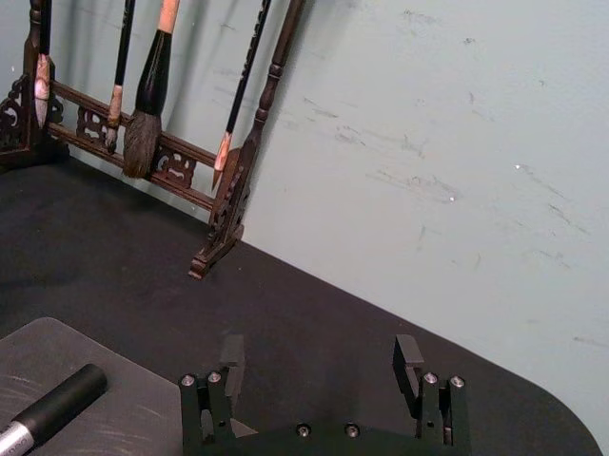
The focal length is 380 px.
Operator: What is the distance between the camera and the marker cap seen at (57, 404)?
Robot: 8.1 inches
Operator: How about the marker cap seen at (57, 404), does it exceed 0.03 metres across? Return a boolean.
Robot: false
